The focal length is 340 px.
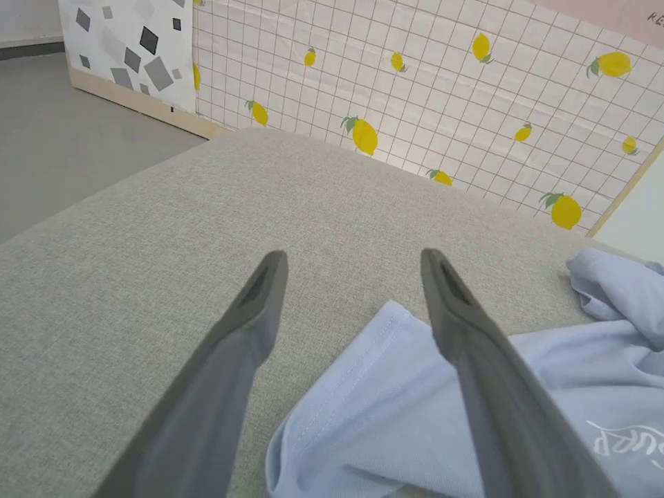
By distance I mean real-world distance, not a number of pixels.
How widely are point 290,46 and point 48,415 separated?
0.941 m

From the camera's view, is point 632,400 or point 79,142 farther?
point 79,142

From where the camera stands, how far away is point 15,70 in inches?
49.89

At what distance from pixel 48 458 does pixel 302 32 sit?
3.125 ft

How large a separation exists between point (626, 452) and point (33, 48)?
2076 mm

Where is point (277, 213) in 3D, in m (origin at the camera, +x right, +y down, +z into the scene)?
(-0.049, -0.033, 0.309)

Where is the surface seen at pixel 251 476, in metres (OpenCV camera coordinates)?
(-0.038, 0.108, 0.162)

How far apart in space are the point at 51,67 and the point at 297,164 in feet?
5.247

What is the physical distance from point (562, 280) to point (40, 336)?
1.359 feet

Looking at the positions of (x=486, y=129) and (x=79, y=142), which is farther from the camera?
(x=79, y=142)

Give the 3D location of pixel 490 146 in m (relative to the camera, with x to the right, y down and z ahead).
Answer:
(0.411, -0.268, 0.845)

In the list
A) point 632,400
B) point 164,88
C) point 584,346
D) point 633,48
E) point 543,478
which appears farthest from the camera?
point 164,88

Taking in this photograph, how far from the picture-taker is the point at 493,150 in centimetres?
84.9

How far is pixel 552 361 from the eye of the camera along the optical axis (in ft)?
0.759

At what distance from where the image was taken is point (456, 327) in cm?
7.6

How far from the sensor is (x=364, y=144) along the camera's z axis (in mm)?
952

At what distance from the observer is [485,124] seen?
821 mm

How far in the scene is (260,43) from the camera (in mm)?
894

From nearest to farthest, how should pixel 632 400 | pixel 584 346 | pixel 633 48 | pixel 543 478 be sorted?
pixel 543 478
pixel 632 400
pixel 584 346
pixel 633 48

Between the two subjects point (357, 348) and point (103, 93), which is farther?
point (103, 93)

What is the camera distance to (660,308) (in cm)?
25.6

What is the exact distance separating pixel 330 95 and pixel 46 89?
1.095 m

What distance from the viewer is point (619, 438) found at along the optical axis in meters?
0.180
